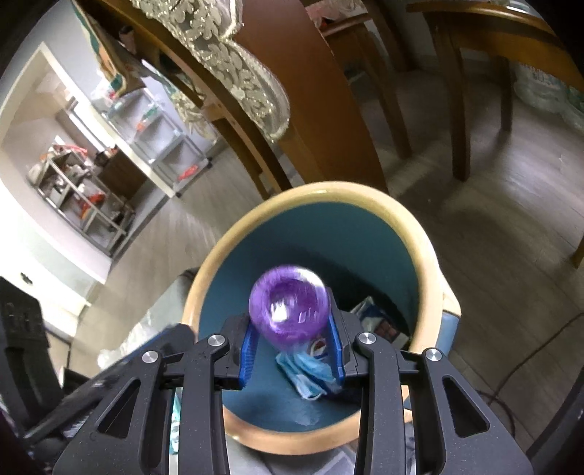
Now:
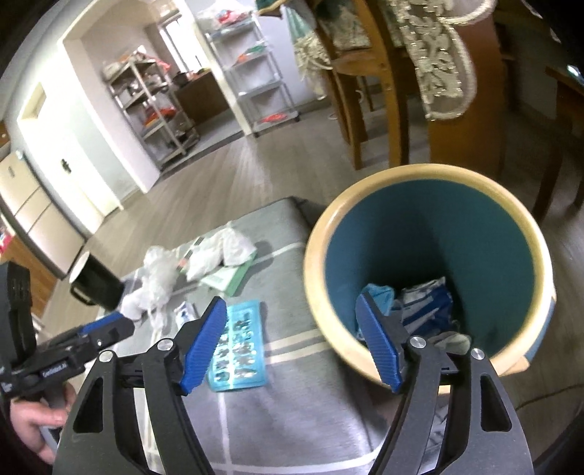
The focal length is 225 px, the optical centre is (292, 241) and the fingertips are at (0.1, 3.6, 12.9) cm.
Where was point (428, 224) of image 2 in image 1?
[311, 251]
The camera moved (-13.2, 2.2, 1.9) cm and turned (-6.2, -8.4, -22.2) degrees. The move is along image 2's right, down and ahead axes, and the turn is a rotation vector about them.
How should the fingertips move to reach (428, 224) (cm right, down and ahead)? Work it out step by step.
Match in image 1: (311, 251)
Lens distortion: too large to triangulate
Estimated depth: about 28.8 cm
Right of the camera: about 20.0 cm
Down from the camera: about -2.5 cm
From the fingertips = (right, down, depth) - fingertips = (20.0, -2.5, 28.8) - (0.1, 3.6, 12.9) = (19.9, -6.1, 15.9) cm
Between the fingers? no
